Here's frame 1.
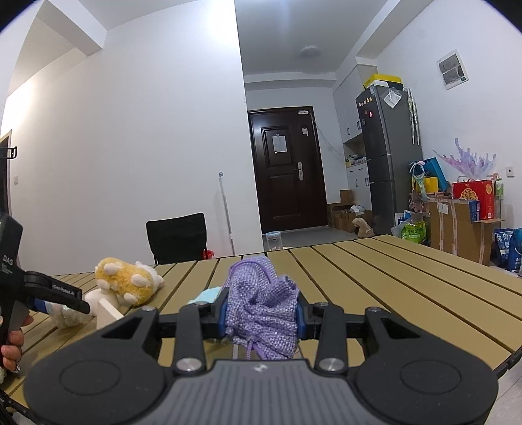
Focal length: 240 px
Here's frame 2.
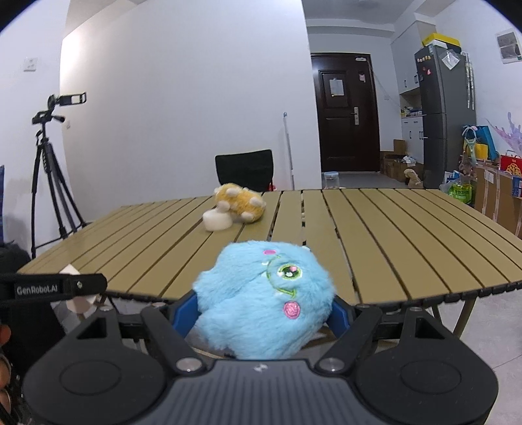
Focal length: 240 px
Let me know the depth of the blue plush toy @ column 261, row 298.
0.11m.

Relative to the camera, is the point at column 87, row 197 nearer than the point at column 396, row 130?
Yes.

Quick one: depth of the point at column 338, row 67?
3.22m.

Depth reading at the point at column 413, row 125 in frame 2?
2.96m.

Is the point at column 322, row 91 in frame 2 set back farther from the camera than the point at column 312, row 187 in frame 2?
Yes.

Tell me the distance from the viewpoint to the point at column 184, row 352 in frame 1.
0.06m.

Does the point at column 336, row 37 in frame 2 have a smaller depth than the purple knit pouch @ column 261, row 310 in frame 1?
No.

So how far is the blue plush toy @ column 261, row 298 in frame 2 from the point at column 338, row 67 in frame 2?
4.44m.

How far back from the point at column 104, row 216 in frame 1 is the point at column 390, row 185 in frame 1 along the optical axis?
0.60m.

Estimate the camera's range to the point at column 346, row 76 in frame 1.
3.08m.

